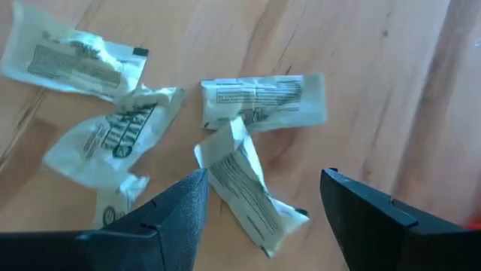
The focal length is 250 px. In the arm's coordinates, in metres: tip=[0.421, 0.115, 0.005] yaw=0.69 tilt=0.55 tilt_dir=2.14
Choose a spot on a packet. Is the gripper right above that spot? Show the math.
Packet: pixel (61, 59)
Going straight down, the gripper lands at: (267, 178)
Offset right in the picture ~ -0.098 m
Offset up in the picture ~ 0.055 m
Picture right, in the arm's axes = (cos(yaw), sin(yaw)) = (cos(0.69), sin(0.69)) = (0.771, 0.637)
Picture up, in the arm's axes = (-sin(yaw), cos(yaw)) = (-0.637, 0.771)
Move = offset right * picture right + offset up * picture up = -0.098 * (0.771, 0.637) + 0.055 * (-0.637, 0.771) = (-0.111, -0.020) m
Target = tip + move = (0.421, 0.115) + (-0.111, -0.020) = (0.310, 0.095) m
Length of the move = sqrt((-0.111)**2 + (-0.020)**2) = 0.113 m
Lined up (within 0.02 m)? 0.113 >= 0.02, so no
